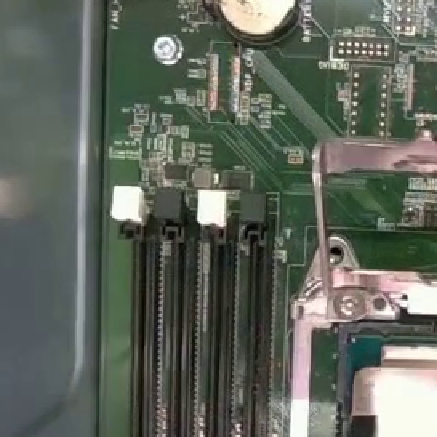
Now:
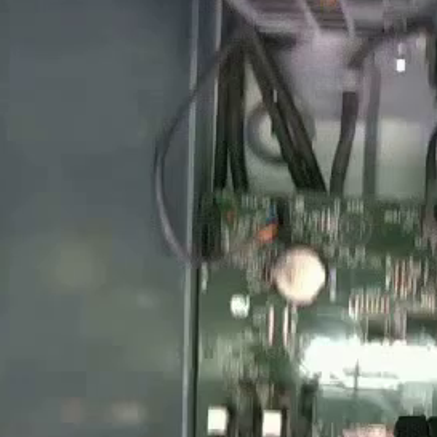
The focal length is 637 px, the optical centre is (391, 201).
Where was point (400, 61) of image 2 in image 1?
out of view
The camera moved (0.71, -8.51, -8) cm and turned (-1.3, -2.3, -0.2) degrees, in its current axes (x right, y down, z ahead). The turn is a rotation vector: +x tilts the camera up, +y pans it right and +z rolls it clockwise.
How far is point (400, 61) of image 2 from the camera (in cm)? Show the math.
In image 1: out of view, so can't triangulate
Depth ≈ 25.4 cm
